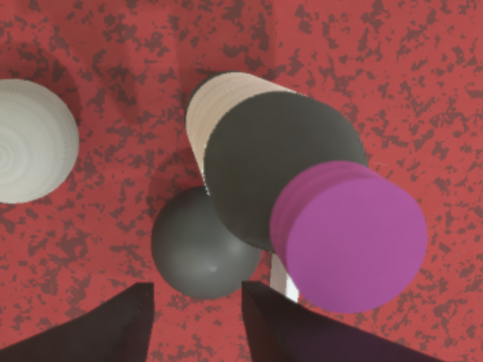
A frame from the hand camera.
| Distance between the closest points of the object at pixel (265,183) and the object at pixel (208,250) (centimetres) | 0.8 centimeters |
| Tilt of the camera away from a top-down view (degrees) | 21 deg |
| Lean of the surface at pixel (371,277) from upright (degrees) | 90 deg |
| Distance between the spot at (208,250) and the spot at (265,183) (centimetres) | 9.8 centimeters |
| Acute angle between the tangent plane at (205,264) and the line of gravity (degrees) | 81 deg |
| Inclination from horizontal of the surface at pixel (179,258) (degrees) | 34 deg |
